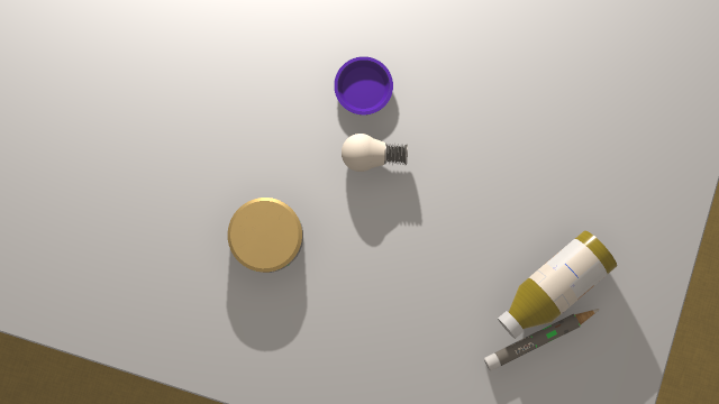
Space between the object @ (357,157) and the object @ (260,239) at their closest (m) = 0.080
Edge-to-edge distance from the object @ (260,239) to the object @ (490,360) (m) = 0.244
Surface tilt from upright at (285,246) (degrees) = 90
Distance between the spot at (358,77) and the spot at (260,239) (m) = 0.225
